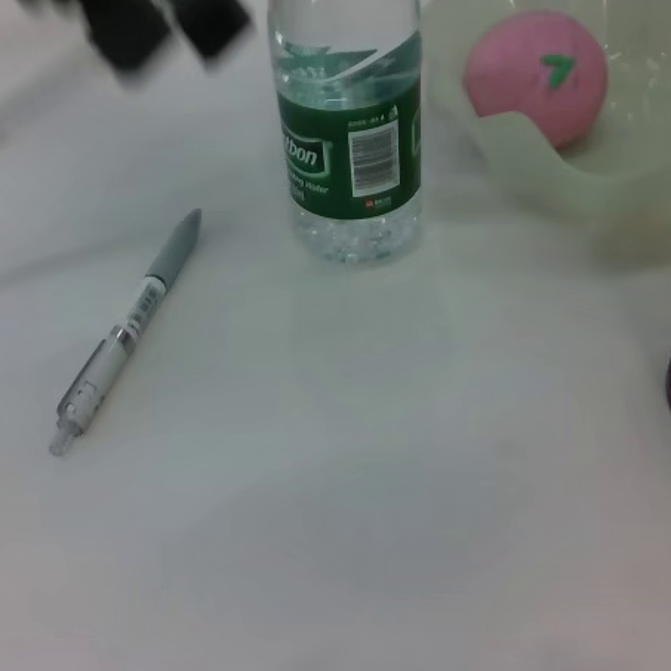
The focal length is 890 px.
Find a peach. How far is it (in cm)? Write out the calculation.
Position in the image: (535, 76)
Opposite edges: (475, 45), (604, 100)
Apparent size = sqrt((604 - 475)**2 + (100 - 45)**2) = 140 px
Actual size ~ 6.5 cm
Depth = focal length * actual size / apparent size = 890 * 6.5 / 140 = 41.3 cm
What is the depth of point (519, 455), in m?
0.322
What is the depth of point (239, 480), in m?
0.328
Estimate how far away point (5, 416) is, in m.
0.365
